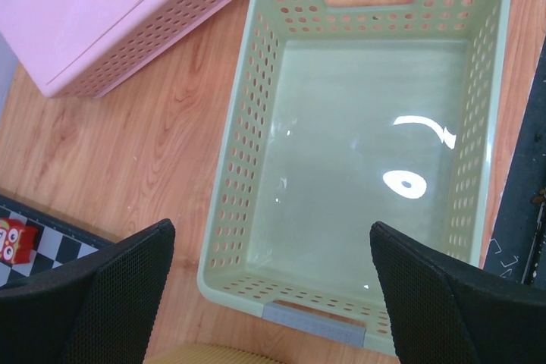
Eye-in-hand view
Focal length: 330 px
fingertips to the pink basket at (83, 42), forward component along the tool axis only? 27.1 cm from the fingertips.
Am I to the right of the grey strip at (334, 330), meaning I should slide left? no
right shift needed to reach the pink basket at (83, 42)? no
